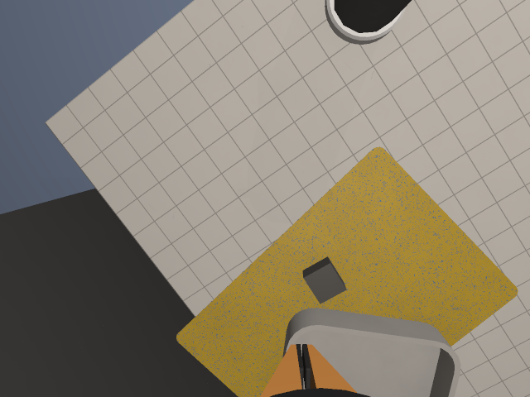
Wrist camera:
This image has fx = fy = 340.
Relative to where the gripper currently aims, the tray at column 378, row 356 lies 13.5 cm to the right and 20.7 cm down.
The end effector reaches the spot at column 252, row 0 with its fingertips after moving 4.0 cm to the left, 25.7 cm up and 30.5 cm forward.
Centering the claw on the spot at column 358, row 136 means moving it 9.2 cm to the right and 9.7 cm up.
The lateral move that lines the hand up with the block at column 324, row 280 is 5.2 cm to the right.
